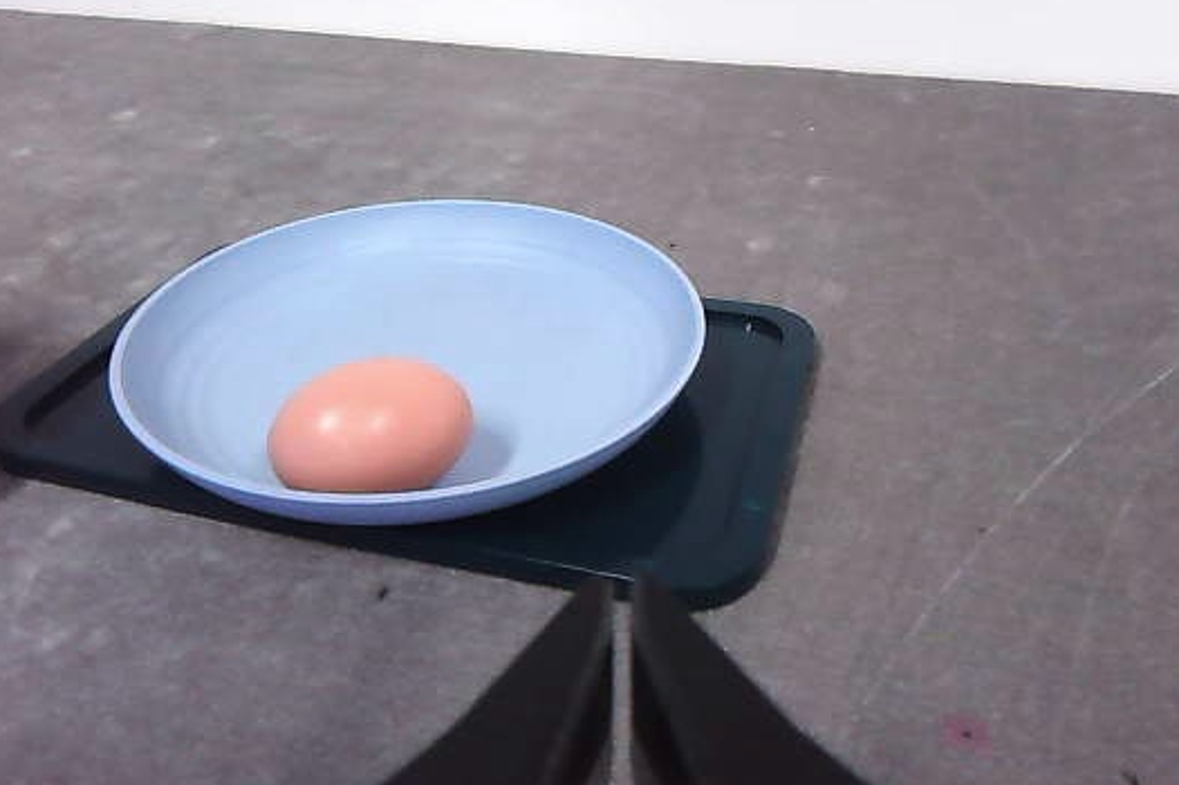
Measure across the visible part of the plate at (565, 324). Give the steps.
Real size ~ 18.8 cm
Opposite edges: (111, 387), (703, 337)
Apparent size = sqrt((703 - 111)**2 + (387 - 337)**2) = 594 px
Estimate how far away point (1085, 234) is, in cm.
48.2
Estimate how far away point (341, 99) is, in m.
0.653
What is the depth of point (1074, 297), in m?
0.430
